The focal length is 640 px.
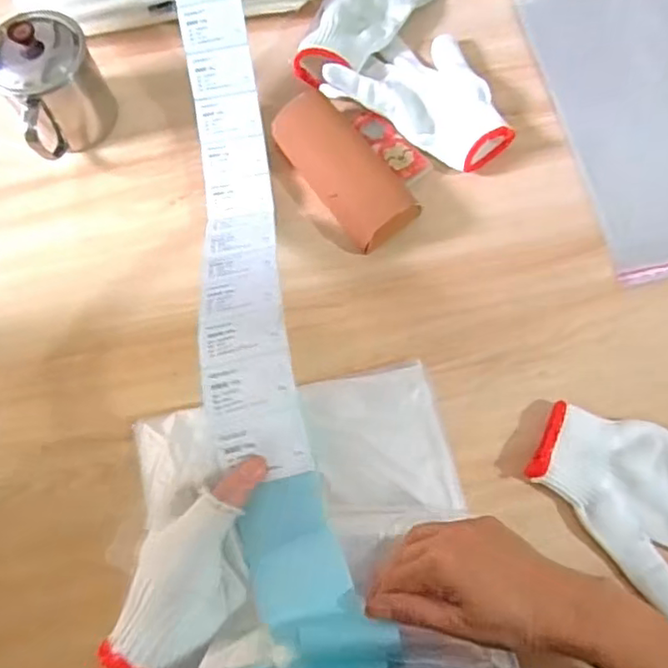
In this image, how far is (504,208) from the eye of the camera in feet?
1.932

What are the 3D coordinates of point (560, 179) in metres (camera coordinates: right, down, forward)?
(0.207, -0.141, 0.584)

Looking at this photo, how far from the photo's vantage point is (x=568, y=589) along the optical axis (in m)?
0.378

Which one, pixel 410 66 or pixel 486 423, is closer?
pixel 486 423

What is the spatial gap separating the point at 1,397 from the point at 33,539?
0.420ft

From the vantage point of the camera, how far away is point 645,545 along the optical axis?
0.477 meters

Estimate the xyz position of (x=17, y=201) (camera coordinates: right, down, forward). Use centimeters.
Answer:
(-31.2, -13.1, 62.8)

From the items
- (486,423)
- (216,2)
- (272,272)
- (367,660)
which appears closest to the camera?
(367,660)

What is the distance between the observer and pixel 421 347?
0.547 m

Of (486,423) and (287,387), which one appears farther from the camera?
(486,423)

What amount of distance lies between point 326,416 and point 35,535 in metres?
0.249

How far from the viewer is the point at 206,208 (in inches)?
23.00

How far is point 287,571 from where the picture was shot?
401 mm

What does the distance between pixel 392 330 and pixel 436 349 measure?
42 millimetres

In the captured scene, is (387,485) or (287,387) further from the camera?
(387,485)

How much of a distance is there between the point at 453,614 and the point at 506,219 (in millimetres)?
352

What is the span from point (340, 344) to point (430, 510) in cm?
15.5

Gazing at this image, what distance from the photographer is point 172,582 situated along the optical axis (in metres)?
0.359

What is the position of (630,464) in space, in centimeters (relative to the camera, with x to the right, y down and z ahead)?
(23.1, 10.2, 49.8)

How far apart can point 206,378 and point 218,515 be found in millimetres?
89

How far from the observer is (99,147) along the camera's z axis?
2.097ft

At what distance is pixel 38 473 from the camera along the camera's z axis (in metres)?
0.524

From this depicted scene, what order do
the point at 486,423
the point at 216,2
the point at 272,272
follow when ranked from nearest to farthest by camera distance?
the point at 272,272 → the point at 486,423 → the point at 216,2
